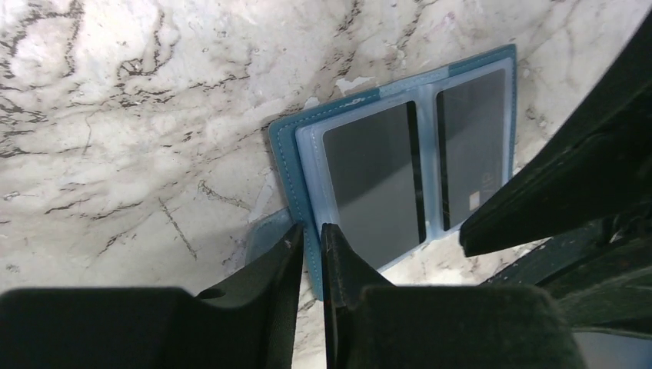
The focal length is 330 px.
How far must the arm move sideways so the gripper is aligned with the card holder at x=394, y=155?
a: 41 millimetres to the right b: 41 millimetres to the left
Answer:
a
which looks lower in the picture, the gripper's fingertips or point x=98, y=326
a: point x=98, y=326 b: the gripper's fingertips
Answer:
a
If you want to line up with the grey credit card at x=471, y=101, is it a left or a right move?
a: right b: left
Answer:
a
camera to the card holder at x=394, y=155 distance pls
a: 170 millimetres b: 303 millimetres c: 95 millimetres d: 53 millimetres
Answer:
a
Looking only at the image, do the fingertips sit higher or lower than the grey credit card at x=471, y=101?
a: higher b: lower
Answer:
b
